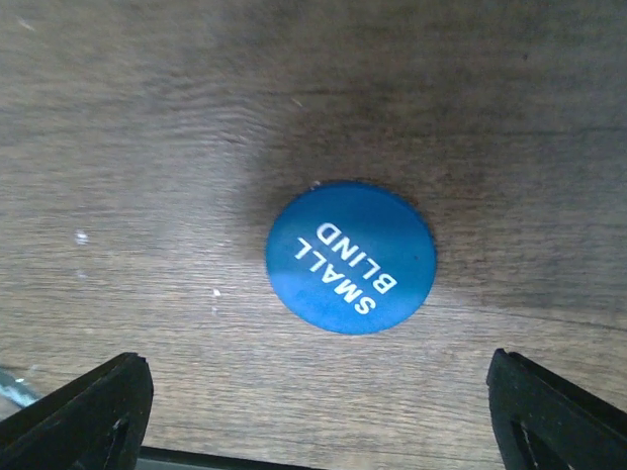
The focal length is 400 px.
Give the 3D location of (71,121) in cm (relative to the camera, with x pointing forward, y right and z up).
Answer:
(11.2, -7.0, 3.3)

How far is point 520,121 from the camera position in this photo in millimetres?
93

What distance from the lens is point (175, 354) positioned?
0.146 metres

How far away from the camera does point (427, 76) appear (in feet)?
0.301

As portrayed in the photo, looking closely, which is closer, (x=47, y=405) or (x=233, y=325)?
(x=47, y=405)

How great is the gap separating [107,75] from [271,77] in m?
0.046

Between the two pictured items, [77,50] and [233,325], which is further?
[233,325]

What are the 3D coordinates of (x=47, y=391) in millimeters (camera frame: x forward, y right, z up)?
(169, -116, -68)

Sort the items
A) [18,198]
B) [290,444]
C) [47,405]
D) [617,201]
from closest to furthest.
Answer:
[47,405] < [617,201] < [18,198] < [290,444]

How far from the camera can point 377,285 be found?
4.49 inches

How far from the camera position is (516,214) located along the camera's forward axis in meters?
0.102

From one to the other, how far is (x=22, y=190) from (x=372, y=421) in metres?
0.143

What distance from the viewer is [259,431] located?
0.513 ft

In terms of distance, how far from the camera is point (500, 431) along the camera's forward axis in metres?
0.089

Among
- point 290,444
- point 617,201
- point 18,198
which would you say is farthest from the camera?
point 290,444

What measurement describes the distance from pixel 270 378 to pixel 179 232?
6.2 cm

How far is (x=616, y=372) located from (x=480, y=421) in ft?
0.144

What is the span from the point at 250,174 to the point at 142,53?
1.62 inches

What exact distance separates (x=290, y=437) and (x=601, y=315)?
0.115 metres

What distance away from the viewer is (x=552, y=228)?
0.102m

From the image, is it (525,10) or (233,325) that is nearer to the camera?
(525,10)

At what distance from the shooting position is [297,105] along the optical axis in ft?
0.328

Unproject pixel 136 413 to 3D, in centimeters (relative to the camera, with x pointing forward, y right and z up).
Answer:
(8.8, -4.0, -4.0)
